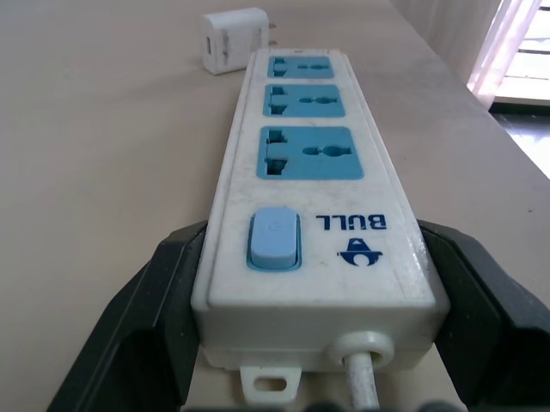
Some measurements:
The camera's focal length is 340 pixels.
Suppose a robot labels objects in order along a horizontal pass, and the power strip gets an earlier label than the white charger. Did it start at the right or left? Right.
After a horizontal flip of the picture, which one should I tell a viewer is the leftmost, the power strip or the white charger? The power strip.
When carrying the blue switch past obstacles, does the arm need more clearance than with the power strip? No.
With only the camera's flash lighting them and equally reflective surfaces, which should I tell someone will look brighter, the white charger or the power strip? The power strip.
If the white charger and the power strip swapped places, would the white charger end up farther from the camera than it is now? No.
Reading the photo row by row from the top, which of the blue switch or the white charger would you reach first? The white charger.
